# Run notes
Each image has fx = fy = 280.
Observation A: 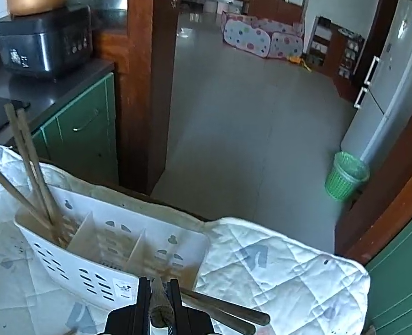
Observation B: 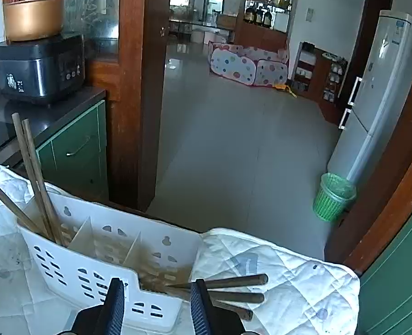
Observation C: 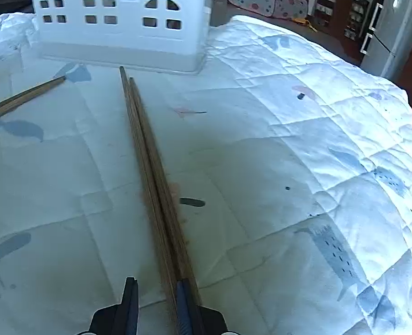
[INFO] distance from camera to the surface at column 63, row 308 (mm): 110
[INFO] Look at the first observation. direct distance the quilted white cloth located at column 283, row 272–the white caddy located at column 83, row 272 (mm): 287
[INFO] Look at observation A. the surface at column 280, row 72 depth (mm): 3293
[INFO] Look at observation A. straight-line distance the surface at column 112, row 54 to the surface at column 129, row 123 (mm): 308
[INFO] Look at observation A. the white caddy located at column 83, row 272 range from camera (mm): 242
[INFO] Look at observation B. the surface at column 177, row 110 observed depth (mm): 2716
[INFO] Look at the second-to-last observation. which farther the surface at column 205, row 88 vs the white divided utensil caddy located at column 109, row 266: surface at column 205, row 88
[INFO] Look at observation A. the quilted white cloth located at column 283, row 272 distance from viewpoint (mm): 390
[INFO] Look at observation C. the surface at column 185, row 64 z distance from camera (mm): 267
